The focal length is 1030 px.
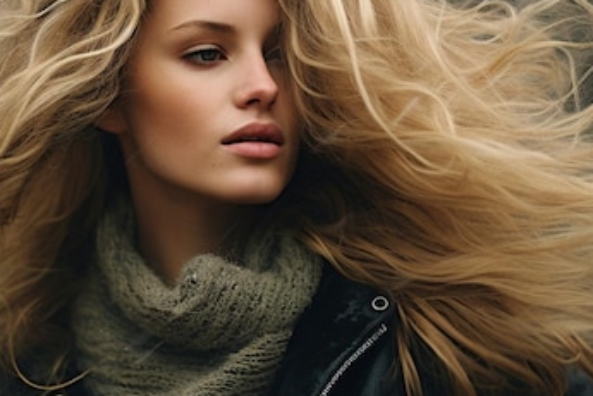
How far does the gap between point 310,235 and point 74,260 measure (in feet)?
1.94

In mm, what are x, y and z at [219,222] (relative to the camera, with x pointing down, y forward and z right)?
(48, 2005, -151)

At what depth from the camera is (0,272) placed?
228 centimetres

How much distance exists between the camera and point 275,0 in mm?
1927

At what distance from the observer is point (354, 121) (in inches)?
75.7

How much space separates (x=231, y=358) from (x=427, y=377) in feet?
1.15

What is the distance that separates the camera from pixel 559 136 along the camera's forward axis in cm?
199

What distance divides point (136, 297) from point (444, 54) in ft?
2.44

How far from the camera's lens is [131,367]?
196 centimetres

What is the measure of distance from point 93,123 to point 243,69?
361mm

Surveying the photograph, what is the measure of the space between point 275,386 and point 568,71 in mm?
1007

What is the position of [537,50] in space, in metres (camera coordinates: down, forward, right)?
(-0.31, 2.14, 0.50)

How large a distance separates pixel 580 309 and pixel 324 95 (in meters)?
0.62

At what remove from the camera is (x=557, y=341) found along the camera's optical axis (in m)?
1.87

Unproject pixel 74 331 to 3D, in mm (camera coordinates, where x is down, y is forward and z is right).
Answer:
(274, 2116, -456)

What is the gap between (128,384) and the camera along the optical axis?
197cm

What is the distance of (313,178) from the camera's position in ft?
6.77

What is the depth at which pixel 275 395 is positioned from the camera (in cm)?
180
